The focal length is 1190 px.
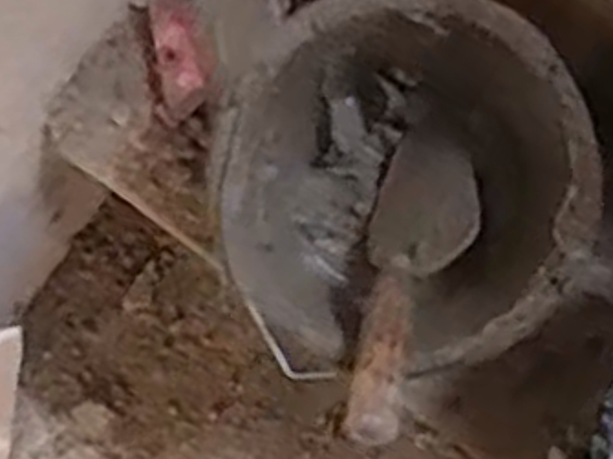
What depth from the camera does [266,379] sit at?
3.860ft

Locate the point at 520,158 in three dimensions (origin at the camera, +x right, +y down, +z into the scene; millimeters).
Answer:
(147, -49, 811)

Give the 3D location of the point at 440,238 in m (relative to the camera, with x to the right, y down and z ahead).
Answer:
(0.095, 0.007, 0.843)

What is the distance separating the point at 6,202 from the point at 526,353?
1.499 feet

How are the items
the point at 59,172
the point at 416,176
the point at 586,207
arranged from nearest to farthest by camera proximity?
the point at 586,207 → the point at 416,176 → the point at 59,172

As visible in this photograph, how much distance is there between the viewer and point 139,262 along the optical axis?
120.1 centimetres

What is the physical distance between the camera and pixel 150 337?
3.911 ft

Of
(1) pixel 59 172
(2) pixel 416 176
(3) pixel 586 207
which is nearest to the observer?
(3) pixel 586 207

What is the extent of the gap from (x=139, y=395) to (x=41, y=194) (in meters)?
0.23

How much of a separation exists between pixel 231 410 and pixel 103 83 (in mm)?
358

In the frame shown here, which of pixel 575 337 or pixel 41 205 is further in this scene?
pixel 41 205

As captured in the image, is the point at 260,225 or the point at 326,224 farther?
the point at 326,224

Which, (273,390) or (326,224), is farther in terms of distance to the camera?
(273,390)

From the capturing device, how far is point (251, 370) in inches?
46.35

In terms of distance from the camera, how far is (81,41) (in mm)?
971

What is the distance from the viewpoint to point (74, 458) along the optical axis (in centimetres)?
118.1

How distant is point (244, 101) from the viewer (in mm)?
783

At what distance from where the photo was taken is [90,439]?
118.0 cm

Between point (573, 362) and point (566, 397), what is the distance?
28mm

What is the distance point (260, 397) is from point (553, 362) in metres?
0.35

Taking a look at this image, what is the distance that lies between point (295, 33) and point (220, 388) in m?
0.49

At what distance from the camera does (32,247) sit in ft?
3.76

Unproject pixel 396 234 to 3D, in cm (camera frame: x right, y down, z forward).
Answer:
(6.6, 0.4, 87.5)
